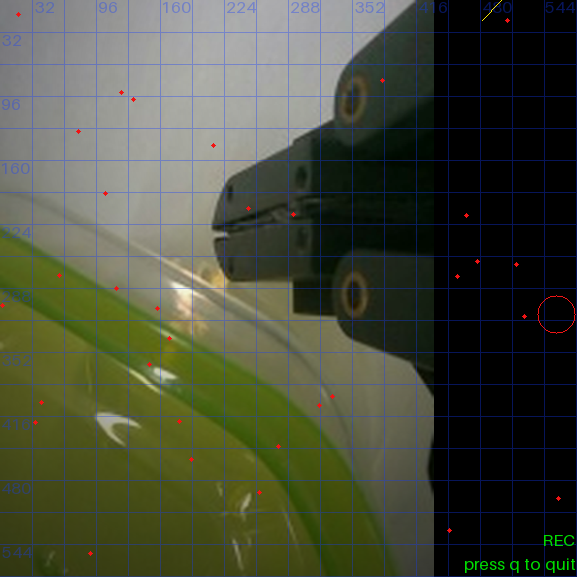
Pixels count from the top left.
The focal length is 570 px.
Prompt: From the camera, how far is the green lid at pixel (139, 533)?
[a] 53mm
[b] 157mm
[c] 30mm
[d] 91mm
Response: b

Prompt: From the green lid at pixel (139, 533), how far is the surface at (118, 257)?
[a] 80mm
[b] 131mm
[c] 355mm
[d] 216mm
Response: a

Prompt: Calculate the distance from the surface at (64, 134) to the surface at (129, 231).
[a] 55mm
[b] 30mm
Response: b

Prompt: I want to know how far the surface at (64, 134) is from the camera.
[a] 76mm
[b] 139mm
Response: b

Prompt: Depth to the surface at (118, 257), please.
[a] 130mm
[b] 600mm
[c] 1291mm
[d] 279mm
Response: a

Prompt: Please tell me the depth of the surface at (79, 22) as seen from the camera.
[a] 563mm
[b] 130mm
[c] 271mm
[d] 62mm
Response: b

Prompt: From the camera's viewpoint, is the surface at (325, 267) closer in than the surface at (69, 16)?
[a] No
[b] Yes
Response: b

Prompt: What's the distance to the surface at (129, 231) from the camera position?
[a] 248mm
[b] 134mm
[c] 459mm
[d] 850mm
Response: b

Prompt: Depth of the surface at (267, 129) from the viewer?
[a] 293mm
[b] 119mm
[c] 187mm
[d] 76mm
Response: b

